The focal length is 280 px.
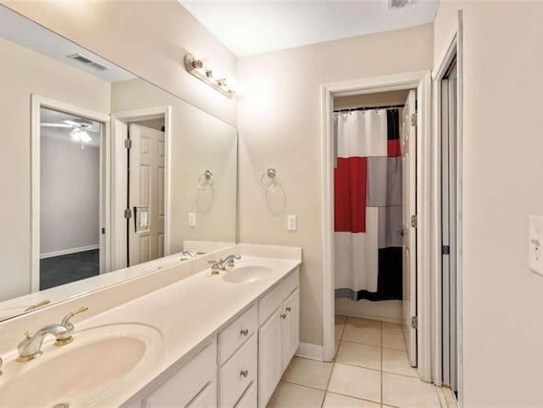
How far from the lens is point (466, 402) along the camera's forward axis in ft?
3.68

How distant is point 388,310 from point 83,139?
2926mm

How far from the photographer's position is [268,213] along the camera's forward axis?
7.66 ft

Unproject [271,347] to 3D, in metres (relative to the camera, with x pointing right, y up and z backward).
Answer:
(0.01, -0.83, -1.64)

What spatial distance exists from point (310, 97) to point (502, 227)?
1713 millimetres

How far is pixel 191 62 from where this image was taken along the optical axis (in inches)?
73.9

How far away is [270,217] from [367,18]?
1.57 m

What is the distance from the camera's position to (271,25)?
1.97 meters

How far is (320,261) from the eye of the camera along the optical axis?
7.16 feet

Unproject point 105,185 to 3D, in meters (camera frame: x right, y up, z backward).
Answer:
(-0.77, 0.09, -1.34)

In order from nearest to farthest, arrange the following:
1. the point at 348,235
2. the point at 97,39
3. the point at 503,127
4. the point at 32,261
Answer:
the point at 503,127
the point at 32,261
the point at 97,39
the point at 348,235

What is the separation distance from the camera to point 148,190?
1610 millimetres

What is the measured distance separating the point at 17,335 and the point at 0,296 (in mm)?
143

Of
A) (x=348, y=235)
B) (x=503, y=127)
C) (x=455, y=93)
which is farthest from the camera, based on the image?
(x=348, y=235)

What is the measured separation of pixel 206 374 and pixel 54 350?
496 millimetres

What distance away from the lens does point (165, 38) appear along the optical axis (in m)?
1.68

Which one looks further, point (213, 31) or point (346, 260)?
point (346, 260)

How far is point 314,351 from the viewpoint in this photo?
2198 mm

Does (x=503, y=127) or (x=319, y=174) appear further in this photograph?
(x=319, y=174)

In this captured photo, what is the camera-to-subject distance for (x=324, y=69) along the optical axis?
7.08ft

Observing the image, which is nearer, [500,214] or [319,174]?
[500,214]

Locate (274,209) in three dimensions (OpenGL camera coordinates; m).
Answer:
(0.03, -0.04, -2.31)

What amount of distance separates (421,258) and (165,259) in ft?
5.47
